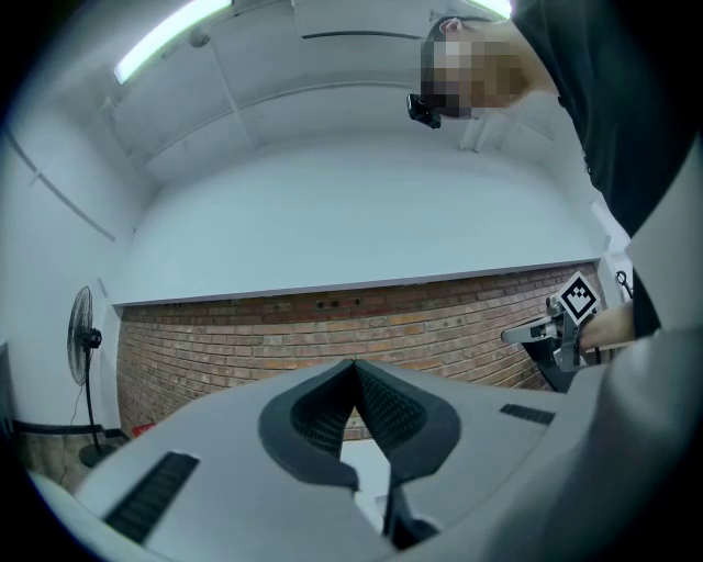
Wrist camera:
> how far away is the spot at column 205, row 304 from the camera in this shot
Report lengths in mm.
852
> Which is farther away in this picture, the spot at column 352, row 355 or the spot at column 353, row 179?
spot at column 353, row 179
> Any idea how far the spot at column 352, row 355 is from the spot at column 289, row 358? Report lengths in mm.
312
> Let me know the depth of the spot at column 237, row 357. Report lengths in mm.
740
